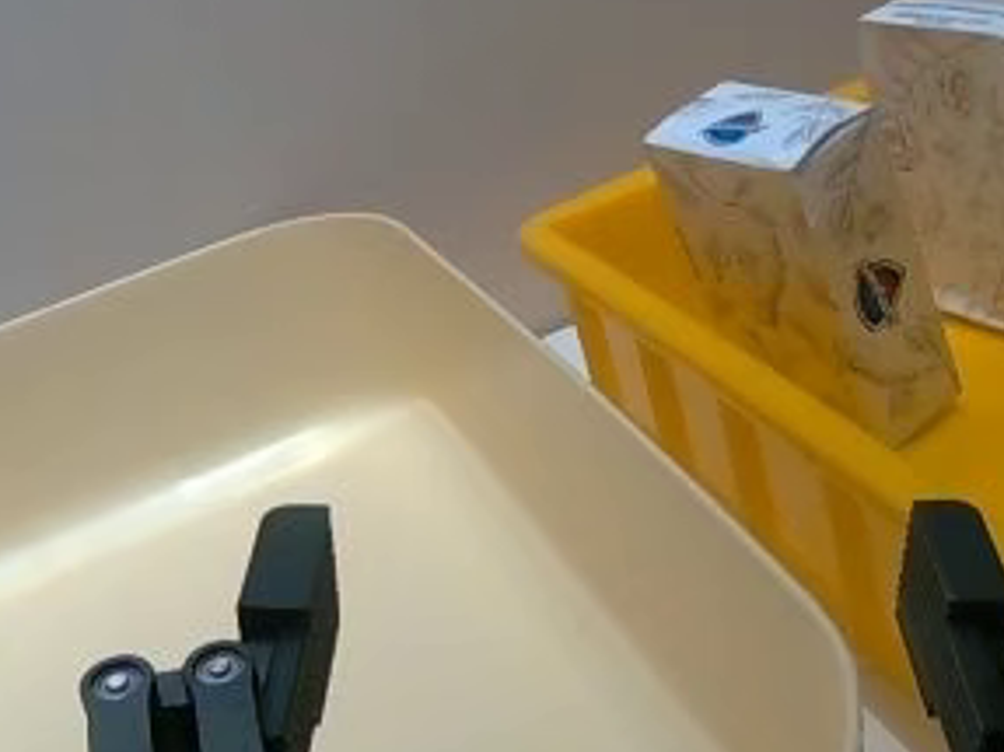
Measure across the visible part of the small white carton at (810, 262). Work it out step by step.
Physical span ≈ 6.1 cm
Edges: (712, 303), (906, 223)
Span in the image = sqrt((906 - 712)^2 + (303 - 223)^2) = 210 px
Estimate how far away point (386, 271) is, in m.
0.460
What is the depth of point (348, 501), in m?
0.445
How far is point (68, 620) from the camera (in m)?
0.427
